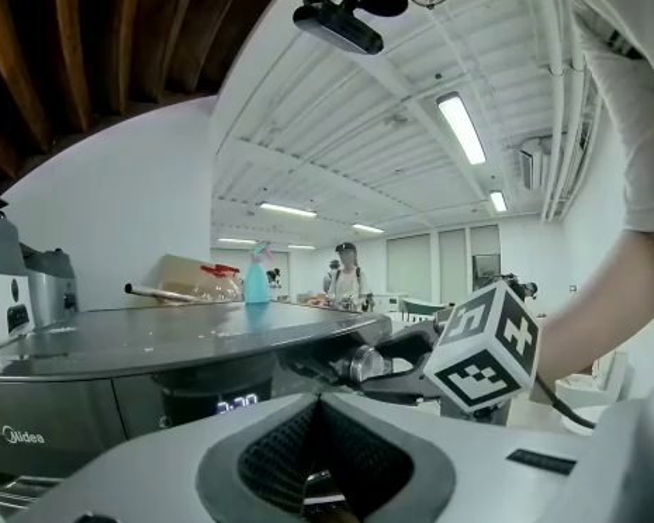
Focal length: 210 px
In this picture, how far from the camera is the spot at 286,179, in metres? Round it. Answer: 3.39 metres.
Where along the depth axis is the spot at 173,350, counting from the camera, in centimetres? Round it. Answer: 16 centimetres.
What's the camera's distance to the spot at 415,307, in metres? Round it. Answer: 4.72 metres.
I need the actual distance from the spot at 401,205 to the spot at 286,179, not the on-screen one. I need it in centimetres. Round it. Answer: 248 centimetres.
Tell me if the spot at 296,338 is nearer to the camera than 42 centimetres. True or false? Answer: True.
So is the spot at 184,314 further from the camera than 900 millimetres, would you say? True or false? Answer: False.
